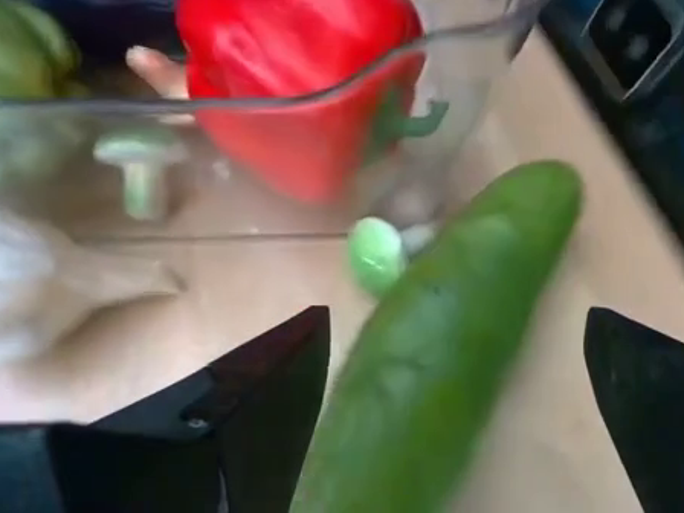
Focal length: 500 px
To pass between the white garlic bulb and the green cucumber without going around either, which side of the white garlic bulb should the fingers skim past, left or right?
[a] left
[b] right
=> [b] right
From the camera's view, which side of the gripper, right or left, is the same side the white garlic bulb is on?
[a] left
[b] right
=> [a] left
